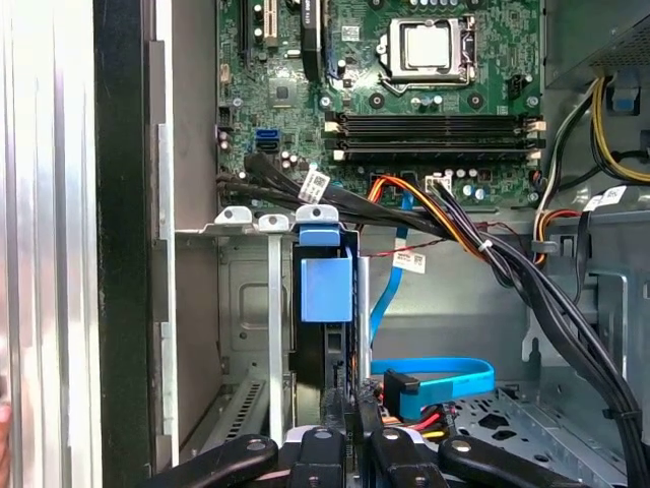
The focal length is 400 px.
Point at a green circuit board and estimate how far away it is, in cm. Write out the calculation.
Position in the image: (251, 83)
Endpoints: (218, 104), (540, 104)
Span in pixels = 540 - 218 = 322 px
Physical span ≈ 24.3 cm
Distance from the camera = focal length * physical span / span in pixels = 400 * 24.3 / 322 = 30.2 cm
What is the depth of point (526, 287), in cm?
23.3
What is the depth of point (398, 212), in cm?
25.3
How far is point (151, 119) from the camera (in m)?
0.152
